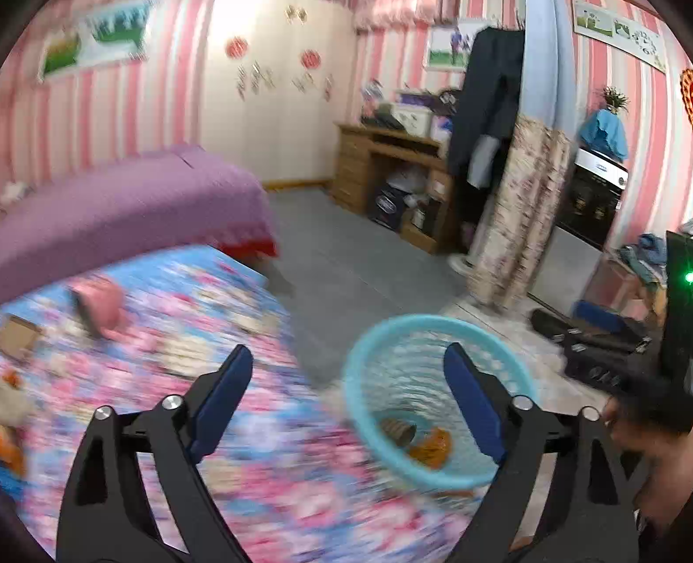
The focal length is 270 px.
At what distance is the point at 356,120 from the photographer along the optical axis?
261.3 cm

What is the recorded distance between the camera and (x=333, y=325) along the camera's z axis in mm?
1070

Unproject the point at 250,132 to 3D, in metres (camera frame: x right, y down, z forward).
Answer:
(-0.851, -1.305, 2.026)

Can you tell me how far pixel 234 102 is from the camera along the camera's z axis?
1.784m

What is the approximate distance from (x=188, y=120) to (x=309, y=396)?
9.590ft

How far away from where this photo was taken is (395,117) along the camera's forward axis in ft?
6.277

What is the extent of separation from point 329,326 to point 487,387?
39.22 inches

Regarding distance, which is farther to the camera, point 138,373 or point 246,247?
point 246,247

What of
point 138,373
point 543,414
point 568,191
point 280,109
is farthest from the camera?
point 280,109

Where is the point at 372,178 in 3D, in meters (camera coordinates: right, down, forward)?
(0.202, -0.809, 2.016)

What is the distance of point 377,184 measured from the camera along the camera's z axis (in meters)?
2.065

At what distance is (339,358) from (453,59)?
235.0 cm

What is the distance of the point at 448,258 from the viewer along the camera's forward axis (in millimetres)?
1732

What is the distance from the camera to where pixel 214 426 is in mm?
73

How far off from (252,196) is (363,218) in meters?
1.281

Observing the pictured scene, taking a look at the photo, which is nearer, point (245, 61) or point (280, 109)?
point (245, 61)

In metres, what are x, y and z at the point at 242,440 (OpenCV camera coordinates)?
(-0.092, 0.141, 0.198)

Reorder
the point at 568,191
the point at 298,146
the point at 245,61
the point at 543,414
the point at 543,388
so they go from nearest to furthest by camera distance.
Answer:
the point at 543,414 < the point at 543,388 < the point at 568,191 < the point at 245,61 < the point at 298,146

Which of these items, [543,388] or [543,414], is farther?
[543,388]

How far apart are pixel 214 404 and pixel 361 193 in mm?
2134

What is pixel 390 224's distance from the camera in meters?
1.999

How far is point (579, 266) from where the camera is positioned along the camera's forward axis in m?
1.152

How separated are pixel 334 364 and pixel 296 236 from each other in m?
1.047
